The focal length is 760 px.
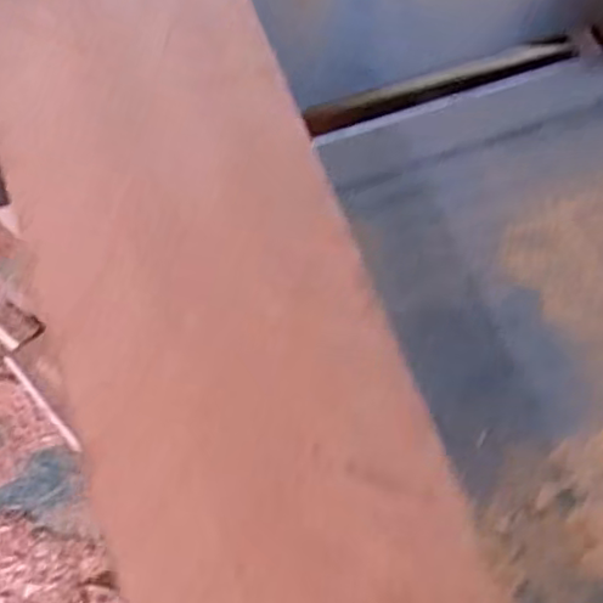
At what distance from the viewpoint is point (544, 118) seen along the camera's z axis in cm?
37.1

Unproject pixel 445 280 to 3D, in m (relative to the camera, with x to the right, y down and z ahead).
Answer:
(0.063, -0.010, 0.339)

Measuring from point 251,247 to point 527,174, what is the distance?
0.487ft

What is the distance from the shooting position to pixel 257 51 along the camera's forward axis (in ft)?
1.010

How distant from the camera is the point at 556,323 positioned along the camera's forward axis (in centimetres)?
33.7

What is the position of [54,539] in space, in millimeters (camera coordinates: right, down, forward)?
(-308, 295, 959)

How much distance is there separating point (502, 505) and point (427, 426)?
0.063 meters

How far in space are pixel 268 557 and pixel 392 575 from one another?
0.040m

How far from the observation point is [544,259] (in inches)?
13.62

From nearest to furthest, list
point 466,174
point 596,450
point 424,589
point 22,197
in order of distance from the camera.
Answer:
1. point 424,589
2. point 22,197
3. point 596,450
4. point 466,174

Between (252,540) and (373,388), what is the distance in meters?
0.066

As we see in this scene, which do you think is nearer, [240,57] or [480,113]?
[240,57]

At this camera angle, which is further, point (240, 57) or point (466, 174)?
point (466, 174)

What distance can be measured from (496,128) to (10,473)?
829mm

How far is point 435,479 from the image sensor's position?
0.264 metres

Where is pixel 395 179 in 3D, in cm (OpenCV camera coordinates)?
(4.3, -5.6, 34.9)

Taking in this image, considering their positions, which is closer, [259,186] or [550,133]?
[259,186]

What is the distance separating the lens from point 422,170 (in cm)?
35.2

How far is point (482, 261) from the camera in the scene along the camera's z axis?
0.342 meters

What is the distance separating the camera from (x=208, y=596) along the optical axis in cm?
25.1

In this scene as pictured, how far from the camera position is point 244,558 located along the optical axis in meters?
0.254

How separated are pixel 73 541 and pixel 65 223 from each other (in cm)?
77.8

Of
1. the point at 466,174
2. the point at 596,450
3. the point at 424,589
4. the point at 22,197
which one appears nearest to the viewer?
the point at 424,589
